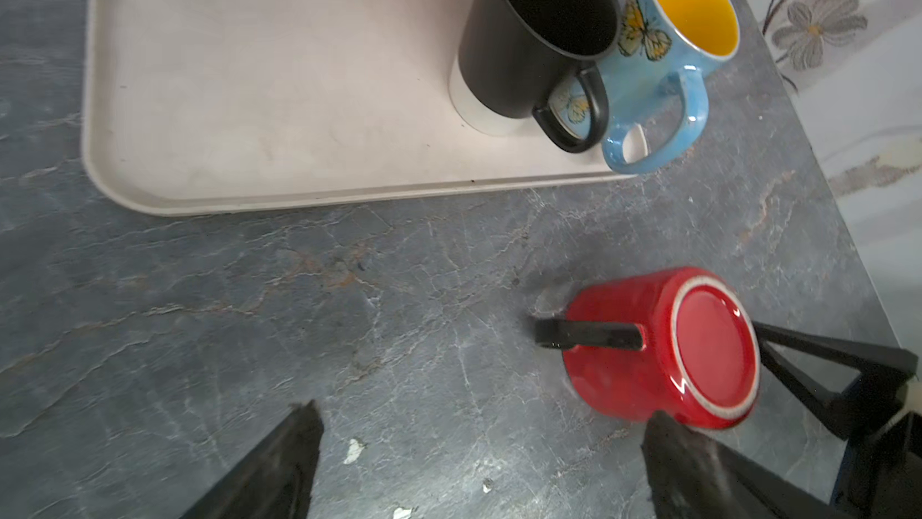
Which would a vertical shutter slit moving right-to-left across the frame expose first, the black mug at pixel <523, 29> or the blue butterfly mug at pixel <678, 39>?
the blue butterfly mug
Suppose you stand behind the camera facing the same way. Which shoulder, left or right, is the beige rectangular tray at pixel <268, 73> farther from?
right
If the gripper closed right now aiming at the blue butterfly mug at pixel <678, 39>, on which side of the gripper, from the camera's view, would the blue butterfly mug at pixel <678, 39> be left behind, left or right?
right
